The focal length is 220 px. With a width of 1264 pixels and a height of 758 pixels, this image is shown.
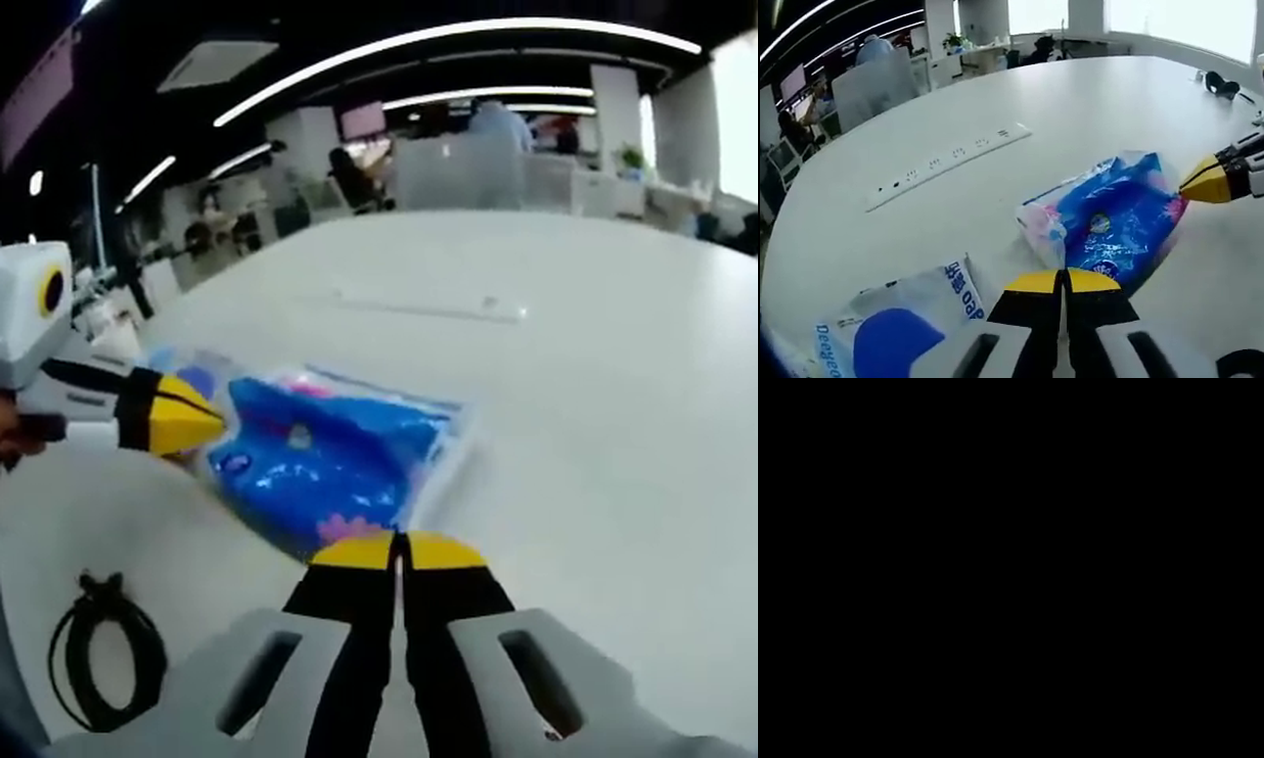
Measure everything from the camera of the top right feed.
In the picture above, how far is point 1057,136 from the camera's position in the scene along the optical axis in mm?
334

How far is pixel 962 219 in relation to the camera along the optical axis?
23.2cm

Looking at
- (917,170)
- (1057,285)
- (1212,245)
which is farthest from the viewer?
(917,170)

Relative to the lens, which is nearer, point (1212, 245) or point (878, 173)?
point (1212, 245)

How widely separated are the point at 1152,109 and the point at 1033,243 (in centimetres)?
42.8

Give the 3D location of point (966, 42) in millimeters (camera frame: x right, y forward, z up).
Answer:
(-803, 2662, 2143)

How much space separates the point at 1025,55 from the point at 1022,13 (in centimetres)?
167.3

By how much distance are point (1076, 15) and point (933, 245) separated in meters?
3.070

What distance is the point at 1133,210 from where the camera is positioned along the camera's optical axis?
5.99 inches

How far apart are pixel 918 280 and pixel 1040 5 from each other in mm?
3806

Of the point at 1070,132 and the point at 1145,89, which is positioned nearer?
the point at 1070,132

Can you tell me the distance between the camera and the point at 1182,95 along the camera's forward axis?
0.455 meters

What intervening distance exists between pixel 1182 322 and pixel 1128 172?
0.139 m

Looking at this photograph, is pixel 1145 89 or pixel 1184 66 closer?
pixel 1145 89

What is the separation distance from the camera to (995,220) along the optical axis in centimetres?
22.4

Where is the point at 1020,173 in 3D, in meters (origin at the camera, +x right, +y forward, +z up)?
(0.010, 0.277, 0.020)

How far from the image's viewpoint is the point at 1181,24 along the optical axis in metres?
1.095

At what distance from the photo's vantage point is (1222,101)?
0.422 metres

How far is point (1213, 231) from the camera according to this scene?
0.150 metres

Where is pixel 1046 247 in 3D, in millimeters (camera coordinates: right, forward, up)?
(23, 149, -41)

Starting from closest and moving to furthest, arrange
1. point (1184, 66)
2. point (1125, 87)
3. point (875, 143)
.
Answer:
point (875, 143)
point (1125, 87)
point (1184, 66)

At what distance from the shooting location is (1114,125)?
1.108 feet

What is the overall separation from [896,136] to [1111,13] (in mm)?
2631
